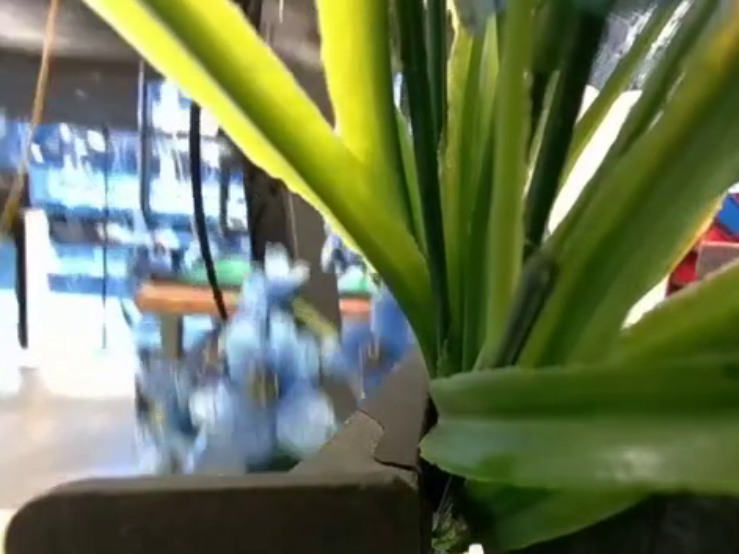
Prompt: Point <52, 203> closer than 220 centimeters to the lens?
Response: no

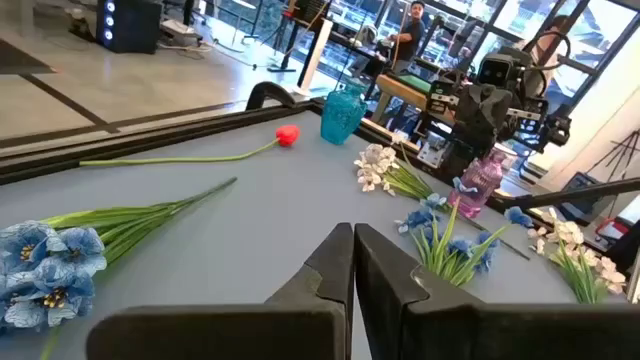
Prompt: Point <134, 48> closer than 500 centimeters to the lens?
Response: yes

